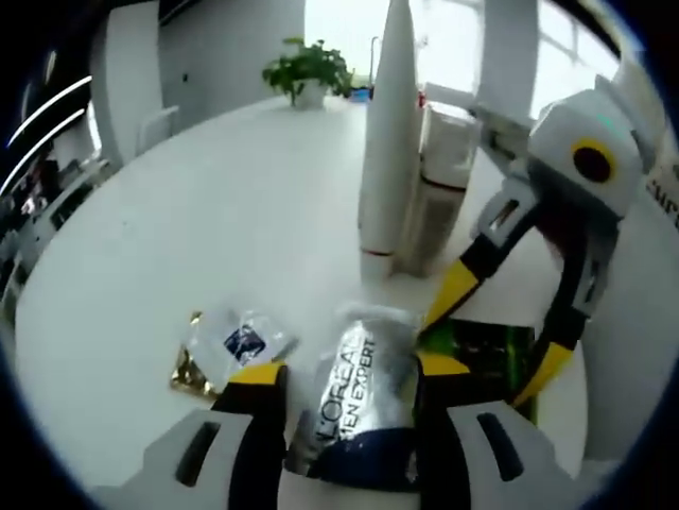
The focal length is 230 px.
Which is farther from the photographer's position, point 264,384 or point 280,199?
point 280,199

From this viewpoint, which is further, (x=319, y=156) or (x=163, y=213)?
(x=319, y=156)

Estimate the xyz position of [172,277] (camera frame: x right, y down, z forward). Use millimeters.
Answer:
(-160, 22, 164)

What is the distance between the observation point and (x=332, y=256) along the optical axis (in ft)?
0.614

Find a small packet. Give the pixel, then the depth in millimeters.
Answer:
[228,351], 124 millimeters

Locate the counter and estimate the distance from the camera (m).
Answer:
[191, 234], 0.208 m

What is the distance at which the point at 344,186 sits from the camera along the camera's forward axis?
0.274 meters

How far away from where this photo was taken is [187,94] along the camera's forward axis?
185.4 centimetres

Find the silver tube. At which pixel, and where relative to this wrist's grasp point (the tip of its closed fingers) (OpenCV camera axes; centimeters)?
(361, 398), offset (1.2, 2.9, -1.8)

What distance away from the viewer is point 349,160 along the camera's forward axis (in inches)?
13.31

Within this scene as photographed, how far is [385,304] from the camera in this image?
0.153 m

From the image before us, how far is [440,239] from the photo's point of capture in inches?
5.50

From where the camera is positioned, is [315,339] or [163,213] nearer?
[315,339]

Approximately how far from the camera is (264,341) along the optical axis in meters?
0.131

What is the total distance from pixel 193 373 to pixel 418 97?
0.199 meters

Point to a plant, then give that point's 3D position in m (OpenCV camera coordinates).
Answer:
(308, 69), at (-0.137, -0.694, 0.631)

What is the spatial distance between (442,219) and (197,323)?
7.23 inches

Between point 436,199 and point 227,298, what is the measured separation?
0.526 feet

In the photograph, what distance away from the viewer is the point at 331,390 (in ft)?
0.360

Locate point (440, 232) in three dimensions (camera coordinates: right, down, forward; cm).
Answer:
(6.2, -1.4, 13.5)

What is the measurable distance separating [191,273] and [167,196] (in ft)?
0.727
